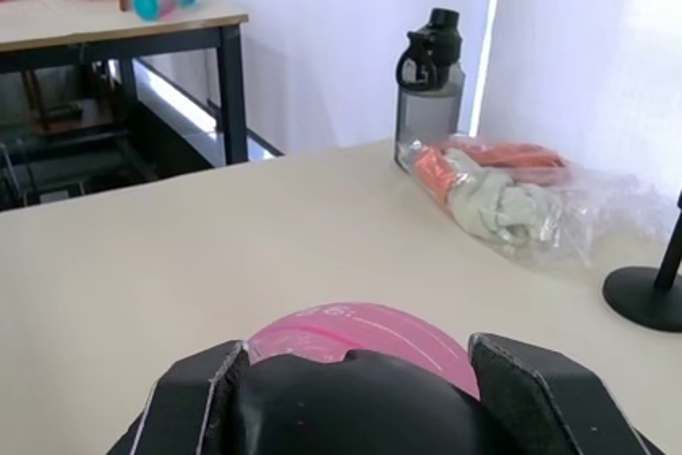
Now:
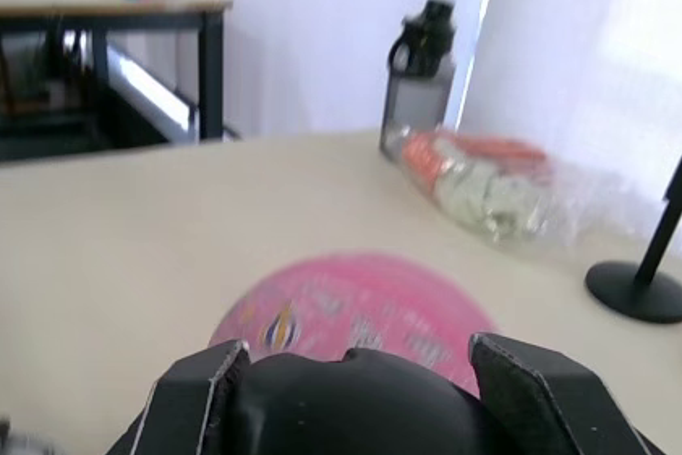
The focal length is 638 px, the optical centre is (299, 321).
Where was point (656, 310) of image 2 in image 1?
[677, 317]
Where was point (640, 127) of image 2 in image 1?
[658, 124]
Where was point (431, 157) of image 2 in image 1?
[443, 170]
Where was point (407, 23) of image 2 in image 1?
[413, 35]
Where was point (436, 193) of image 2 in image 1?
[450, 206]
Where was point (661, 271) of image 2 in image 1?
[681, 276]
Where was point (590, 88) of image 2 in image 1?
[605, 86]
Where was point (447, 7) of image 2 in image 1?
[453, 15]
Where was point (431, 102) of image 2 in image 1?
[443, 112]
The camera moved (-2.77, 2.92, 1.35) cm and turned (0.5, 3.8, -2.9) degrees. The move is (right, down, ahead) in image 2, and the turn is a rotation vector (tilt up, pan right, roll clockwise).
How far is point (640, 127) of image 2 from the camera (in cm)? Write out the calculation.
Same point in image 1: (658, 124)
Lens distortion: small
Corrected for the turn = (658, 124) rotated by (-0.5, -3.8, 2.9) degrees = (612, 153)
Parallax in x = 612 - 640 = -28 px
Pixels from centre = 612 - 299 = 313 px
Depth = (focal length · move right - pixels from centre · move ahead) / parallax = (638 · (-2.77) - 313 · 1.35) / (-28) = (-1767.26 - 422.55) / (-28) = -2189.81 / (-28) = 78.2 cm
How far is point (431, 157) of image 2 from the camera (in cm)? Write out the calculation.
Same point in image 1: (443, 170)
Lens distortion: small
Corrected for the turn = (443, 170) rotated by (-0.5, -3.8, 2.9) degrees = (406, 184)
Parallax in y = 184 - 157 = 27 px
Pixels from centre = 184 - 321 = -137 px
Depth = (focal length · move down - pixels from centre · move ahead) / parallax = (638 · 2.92 - (-137) · 1.35) / 27 = (1862.96 - (-184.95)) / 27 = 2047.91 / 27 = 75.8 cm
